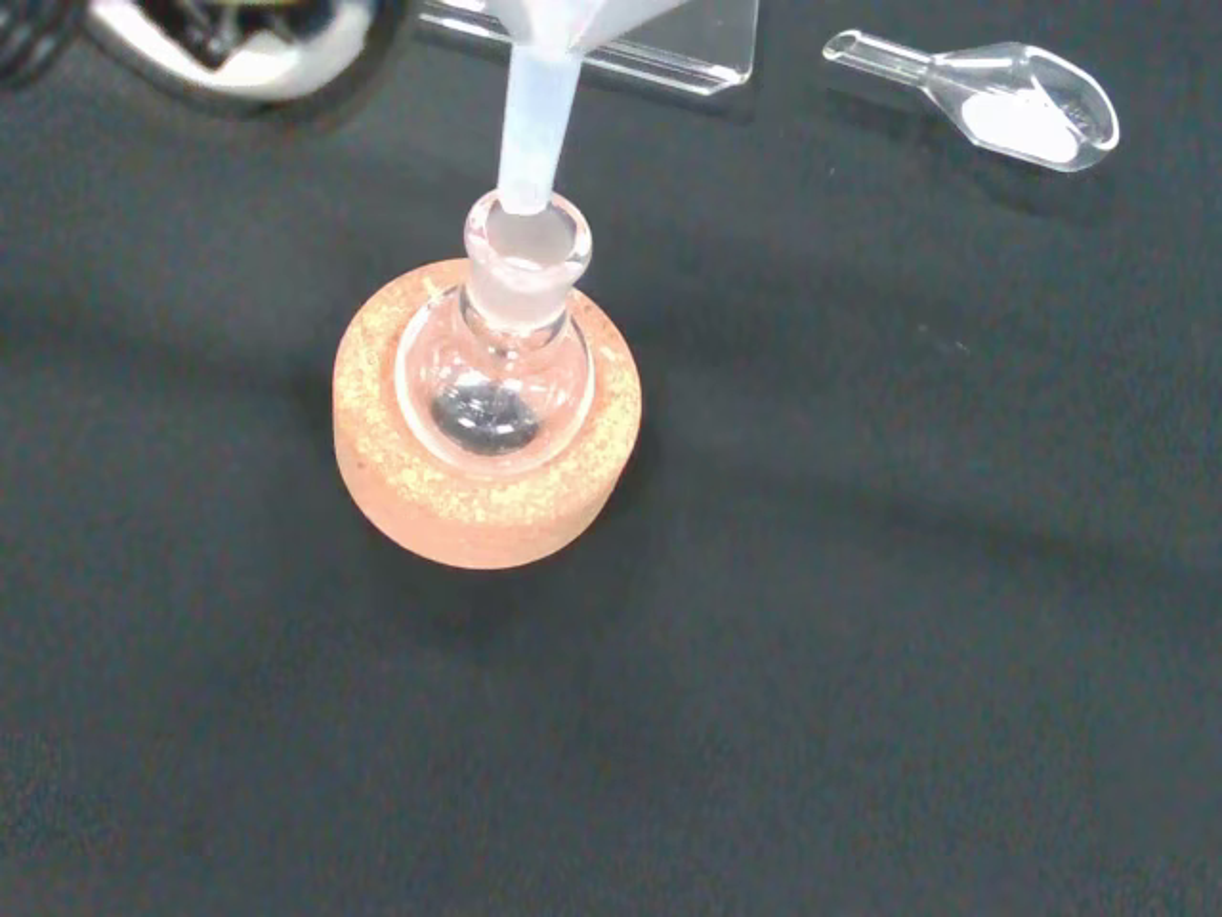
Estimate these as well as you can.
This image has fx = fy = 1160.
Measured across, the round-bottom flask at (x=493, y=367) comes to 4.4 centimetres.
